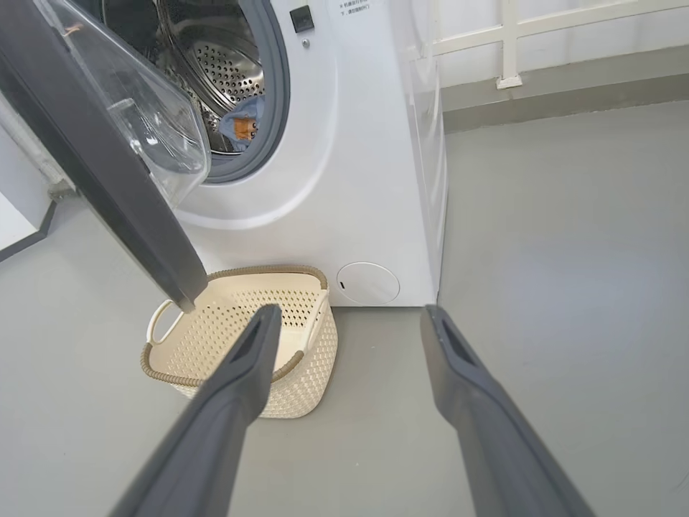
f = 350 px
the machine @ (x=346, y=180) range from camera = 438 mm.
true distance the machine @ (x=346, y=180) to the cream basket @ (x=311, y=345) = 206 mm.
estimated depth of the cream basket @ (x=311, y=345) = 423 mm.
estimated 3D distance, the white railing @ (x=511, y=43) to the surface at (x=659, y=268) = 658 mm.
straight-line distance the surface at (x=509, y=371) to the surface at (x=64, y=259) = 1343 mm.
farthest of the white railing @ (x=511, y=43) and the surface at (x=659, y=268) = The white railing @ (x=511, y=43).
